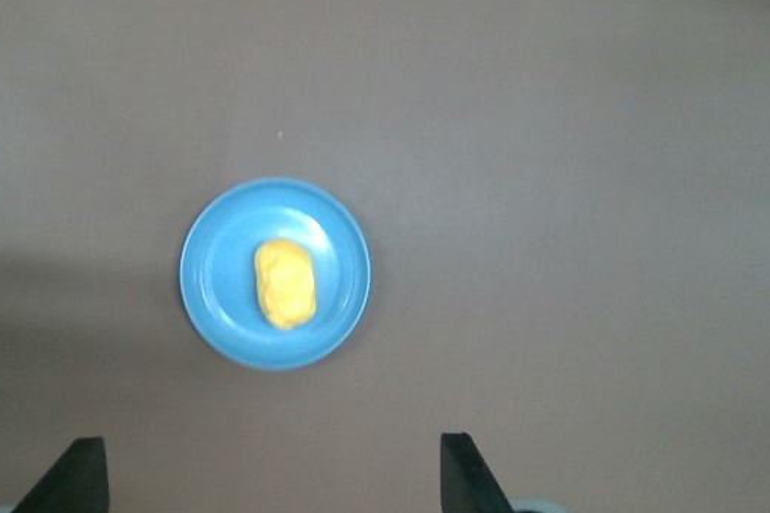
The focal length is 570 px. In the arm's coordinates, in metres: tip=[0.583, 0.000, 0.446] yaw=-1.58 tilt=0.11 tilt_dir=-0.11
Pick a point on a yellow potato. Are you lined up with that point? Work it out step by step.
Yellow potato: at (283, 264)
Where the gripper would land: (292, 297)
Gap right in the image ≈ -0.008 m
Gap up in the image ≈ 0.032 m
Image right, in the arm's axes = (cos(yaw), sin(yaw)) = (cos(-1.58), sin(-1.58)) = (-0.009, -1.000)
Image up, in the arm's axes = (-sin(yaw), cos(yaw)) = (1.000, -0.009)
Move = gap right * image right + gap up * image up = -0.008 * (-0.009, -1.000) + 0.032 * (1.000, -0.009) = (0.032, 0.008) m
New position = tip + move = (0.583, 0.000) + (0.032, 0.008) = (0.615, 0.008) m
Distance to move = sqrt(0.032^2 + 0.008^2) = 0.033 m
Lined up (within 0.02 m)? 0.033 >= 0.02, so no
